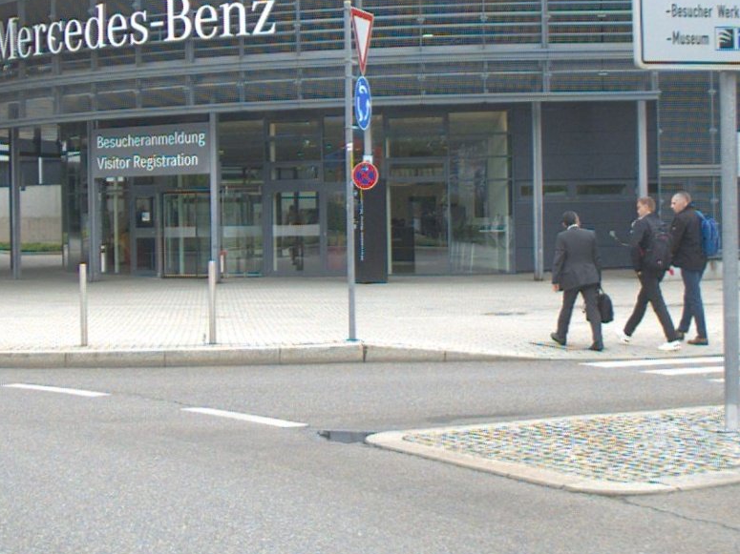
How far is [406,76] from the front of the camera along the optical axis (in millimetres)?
35008

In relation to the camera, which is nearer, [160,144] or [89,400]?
[89,400]

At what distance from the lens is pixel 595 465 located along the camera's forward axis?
386 inches

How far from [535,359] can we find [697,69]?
6.84 m

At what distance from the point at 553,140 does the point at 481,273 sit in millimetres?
3730

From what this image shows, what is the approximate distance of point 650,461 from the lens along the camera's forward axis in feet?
32.7

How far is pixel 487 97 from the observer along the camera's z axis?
34.9 metres

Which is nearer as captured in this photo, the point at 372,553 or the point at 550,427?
the point at 372,553

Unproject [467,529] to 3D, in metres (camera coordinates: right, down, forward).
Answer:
(0.49, 1.21, 7.87)

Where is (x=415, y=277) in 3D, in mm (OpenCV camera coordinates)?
(1092, 20, 36992)

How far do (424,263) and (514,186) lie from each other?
9.54 ft

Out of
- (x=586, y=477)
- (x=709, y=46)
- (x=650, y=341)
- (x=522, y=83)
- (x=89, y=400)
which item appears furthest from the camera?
(x=522, y=83)

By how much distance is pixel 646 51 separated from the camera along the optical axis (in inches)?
414

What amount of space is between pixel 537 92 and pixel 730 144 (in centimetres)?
458

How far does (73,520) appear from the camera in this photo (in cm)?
805

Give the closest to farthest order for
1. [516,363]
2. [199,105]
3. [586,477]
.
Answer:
[586,477]
[516,363]
[199,105]

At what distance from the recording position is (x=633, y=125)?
1543 inches

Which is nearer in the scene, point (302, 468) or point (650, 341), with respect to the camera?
point (302, 468)

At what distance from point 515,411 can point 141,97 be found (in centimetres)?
2555

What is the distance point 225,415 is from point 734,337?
9203 mm

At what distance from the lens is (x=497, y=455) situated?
33.8ft

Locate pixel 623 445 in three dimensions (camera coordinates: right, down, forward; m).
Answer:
(1.71, 1.09, 10.60)

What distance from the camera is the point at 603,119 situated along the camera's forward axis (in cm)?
3908
